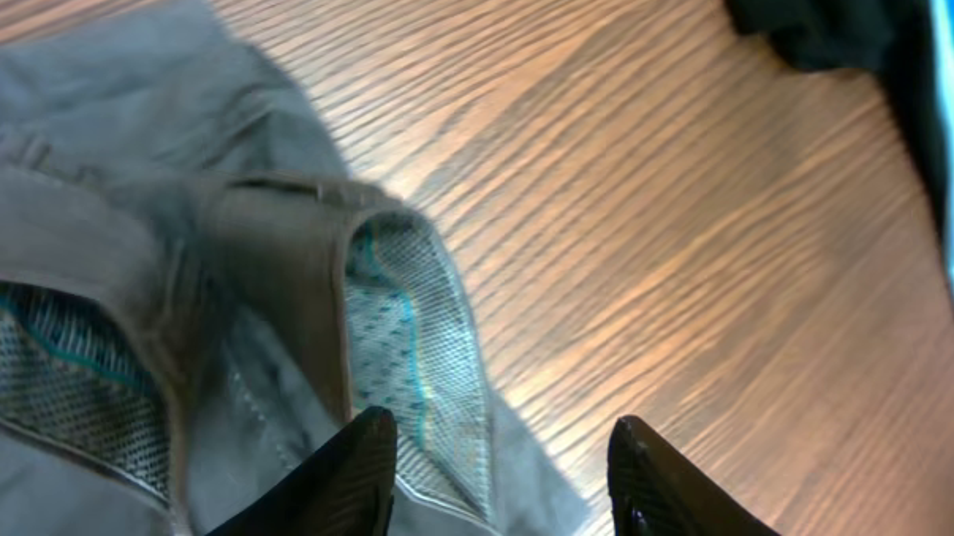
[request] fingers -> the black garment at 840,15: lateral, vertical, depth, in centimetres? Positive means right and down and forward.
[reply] +18.9, -6.6, +24.7
